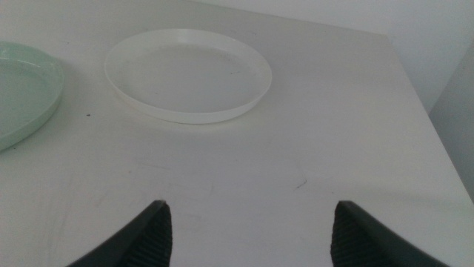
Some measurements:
If the mint green bowl at (18, 88) were pushed directly away from the centre of the photo, which way would it move in the image, right or left?
left
Is a leftward sweep from the image centre the one that risks meeting the mint green bowl at (18, 88)?
yes
